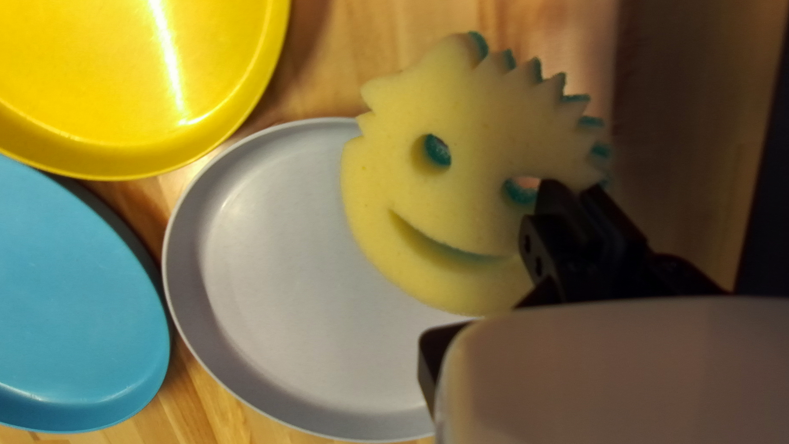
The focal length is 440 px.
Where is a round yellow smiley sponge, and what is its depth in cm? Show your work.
Location: (475, 127)
Opposite edges: (388, 278), (526, 63)
Apparent span = sqrt((526 - 388)**2 + (278 - 63)**2) = 255 px
Physical span ~ 9.3 cm
Distance = focal length * physical span / apparent span = 440 * 9.3 / 255 = 16.0 cm
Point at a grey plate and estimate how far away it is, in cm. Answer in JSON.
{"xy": [300, 327], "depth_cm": 32.1}
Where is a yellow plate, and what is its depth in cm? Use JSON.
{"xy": [135, 76], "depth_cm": 25.3}
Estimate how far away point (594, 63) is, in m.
0.234
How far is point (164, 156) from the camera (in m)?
0.261
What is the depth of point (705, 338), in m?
0.072
